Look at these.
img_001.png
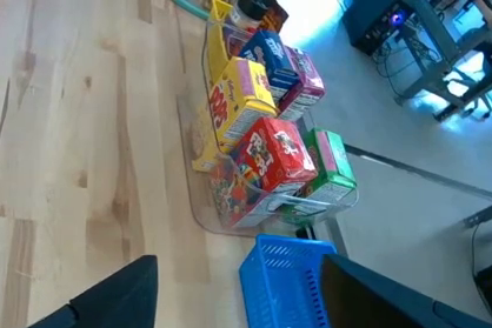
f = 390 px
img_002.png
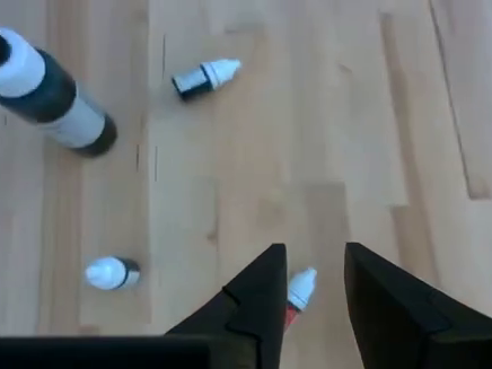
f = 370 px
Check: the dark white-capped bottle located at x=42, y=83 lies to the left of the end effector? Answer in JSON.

{"value": true}

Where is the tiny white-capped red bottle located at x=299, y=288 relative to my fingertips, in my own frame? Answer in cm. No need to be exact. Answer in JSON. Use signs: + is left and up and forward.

{"left_cm": 0, "up_cm": -7, "forward_cm": 10}

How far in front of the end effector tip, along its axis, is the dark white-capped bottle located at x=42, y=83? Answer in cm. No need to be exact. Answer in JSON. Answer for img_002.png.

{"value_cm": 9}

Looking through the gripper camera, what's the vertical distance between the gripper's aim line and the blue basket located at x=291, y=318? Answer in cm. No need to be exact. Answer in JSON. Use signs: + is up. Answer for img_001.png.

{"up_cm": -21}

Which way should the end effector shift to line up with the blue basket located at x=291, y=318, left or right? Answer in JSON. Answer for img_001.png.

{"value": "right"}

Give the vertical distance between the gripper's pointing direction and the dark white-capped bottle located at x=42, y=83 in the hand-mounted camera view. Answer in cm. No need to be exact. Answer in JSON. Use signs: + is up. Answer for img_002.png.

{"up_cm": 5}

